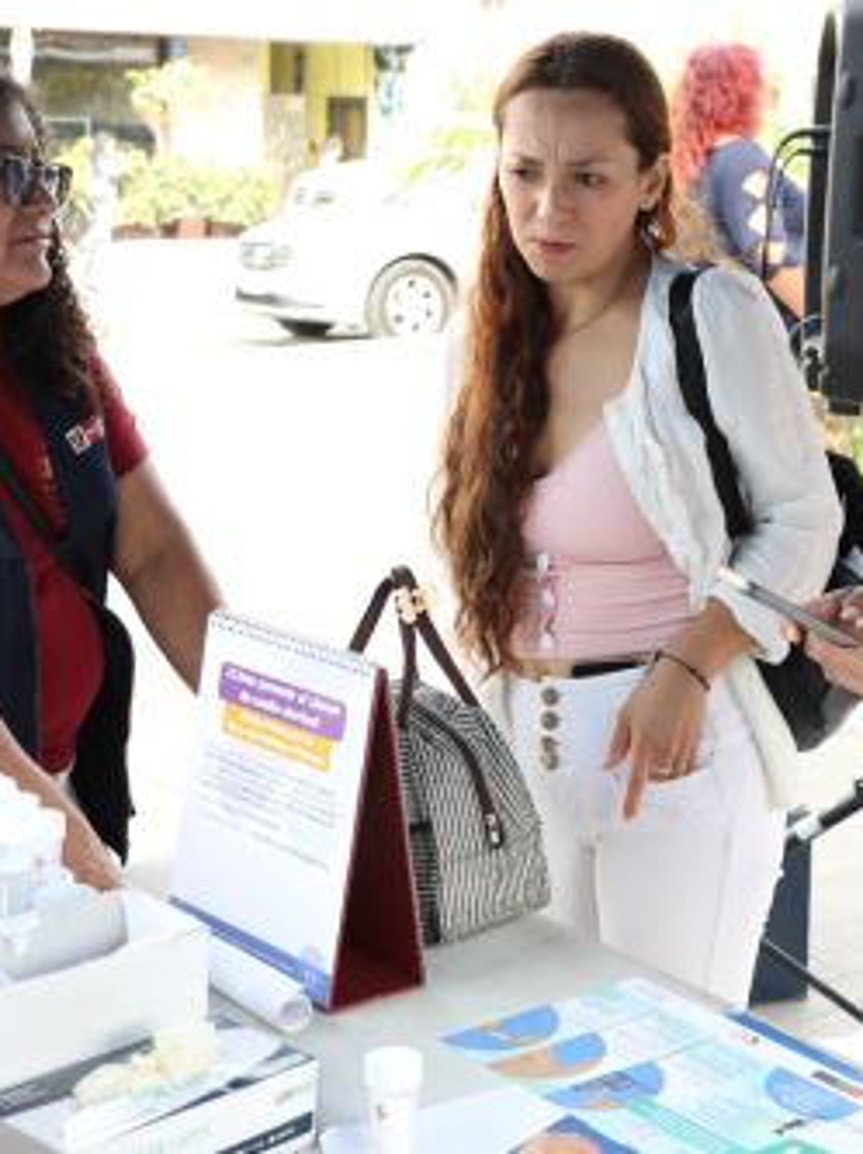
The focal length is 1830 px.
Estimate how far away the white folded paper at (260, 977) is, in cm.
152.9
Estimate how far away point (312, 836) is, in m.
1.567
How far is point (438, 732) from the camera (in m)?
1.669
